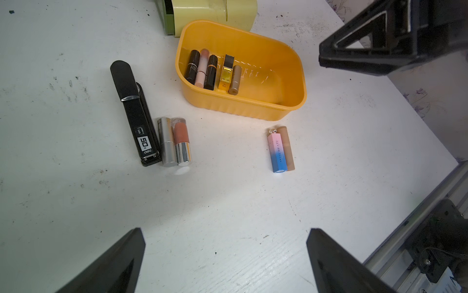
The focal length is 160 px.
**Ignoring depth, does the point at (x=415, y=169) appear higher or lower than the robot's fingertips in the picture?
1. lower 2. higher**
2. higher

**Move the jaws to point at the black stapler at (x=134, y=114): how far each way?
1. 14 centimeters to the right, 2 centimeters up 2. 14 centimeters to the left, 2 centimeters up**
2. 14 centimeters to the left, 2 centimeters up

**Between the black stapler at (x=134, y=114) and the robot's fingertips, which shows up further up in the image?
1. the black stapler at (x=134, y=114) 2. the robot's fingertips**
1. the black stapler at (x=134, y=114)

